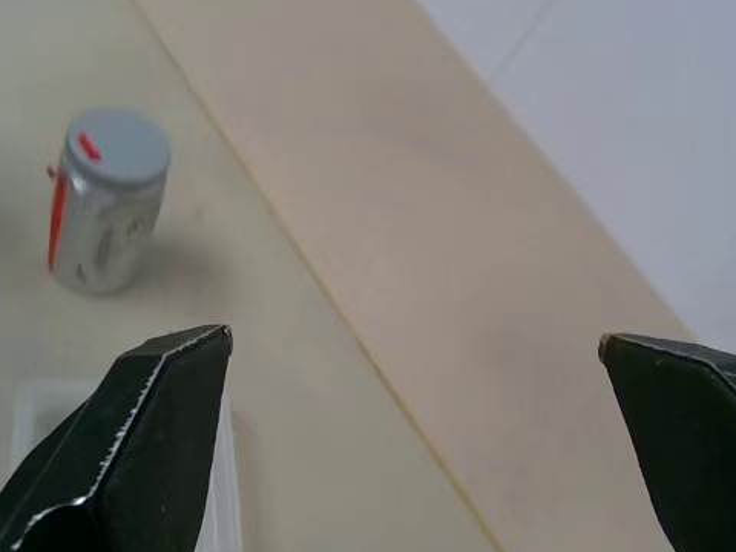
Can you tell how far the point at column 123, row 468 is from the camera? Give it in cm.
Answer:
6.2cm or so.
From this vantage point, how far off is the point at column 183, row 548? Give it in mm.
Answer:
I'd estimate 78mm.
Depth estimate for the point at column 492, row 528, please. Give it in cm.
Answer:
40.2cm.
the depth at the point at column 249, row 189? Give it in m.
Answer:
Close to 0.495m.
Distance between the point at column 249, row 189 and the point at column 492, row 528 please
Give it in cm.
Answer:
I'd say 31.5cm.
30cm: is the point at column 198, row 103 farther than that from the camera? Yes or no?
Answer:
yes
